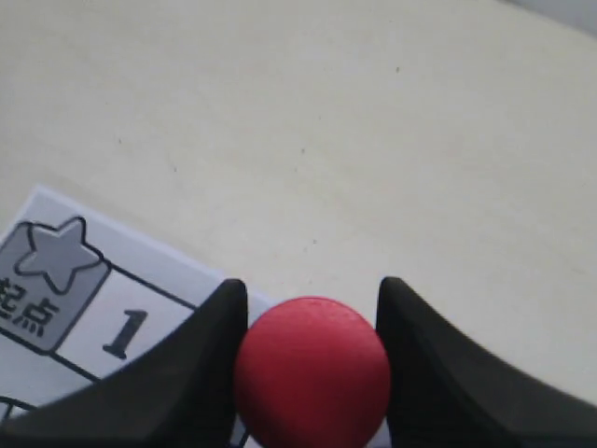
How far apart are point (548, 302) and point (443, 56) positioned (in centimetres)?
16.0

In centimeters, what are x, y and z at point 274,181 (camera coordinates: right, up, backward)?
(-1.2, 1.3, -25.0)

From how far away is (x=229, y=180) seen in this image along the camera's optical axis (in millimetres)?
249

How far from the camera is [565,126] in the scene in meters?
0.278

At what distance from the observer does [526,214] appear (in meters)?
0.252

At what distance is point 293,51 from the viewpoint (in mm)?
288

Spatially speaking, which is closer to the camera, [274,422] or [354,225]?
[274,422]

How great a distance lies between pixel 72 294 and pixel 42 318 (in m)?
0.016

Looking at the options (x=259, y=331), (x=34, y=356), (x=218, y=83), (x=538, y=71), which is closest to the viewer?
(x=259, y=331)

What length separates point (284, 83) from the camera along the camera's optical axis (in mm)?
278

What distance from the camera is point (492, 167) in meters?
0.263

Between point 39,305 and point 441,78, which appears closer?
point 39,305

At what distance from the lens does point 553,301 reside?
23.3cm

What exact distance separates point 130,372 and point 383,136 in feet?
0.717

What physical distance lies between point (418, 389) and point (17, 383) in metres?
0.191

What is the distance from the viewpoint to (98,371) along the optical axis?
0.206 m

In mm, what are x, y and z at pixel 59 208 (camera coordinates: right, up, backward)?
(-121, -2, -235)

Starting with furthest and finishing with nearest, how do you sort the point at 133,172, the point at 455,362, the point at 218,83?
1. the point at 218,83
2. the point at 133,172
3. the point at 455,362

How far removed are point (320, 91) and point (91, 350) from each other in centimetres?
18.4

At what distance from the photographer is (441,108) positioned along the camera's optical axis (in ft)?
0.911

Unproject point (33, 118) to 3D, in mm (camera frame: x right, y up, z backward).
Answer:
(-146, 48, -257)

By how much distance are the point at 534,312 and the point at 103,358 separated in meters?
0.206

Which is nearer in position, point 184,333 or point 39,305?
point 184,333
